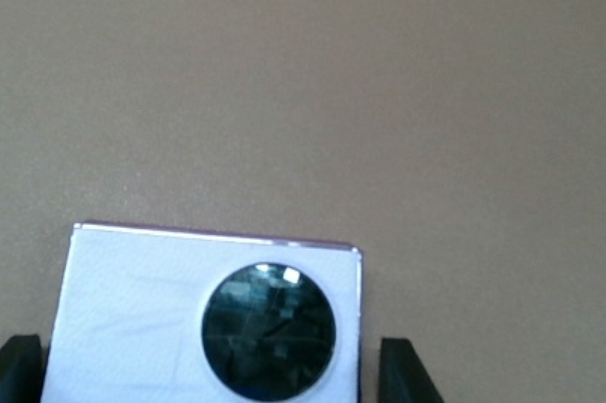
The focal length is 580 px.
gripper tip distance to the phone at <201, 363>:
0.025 m
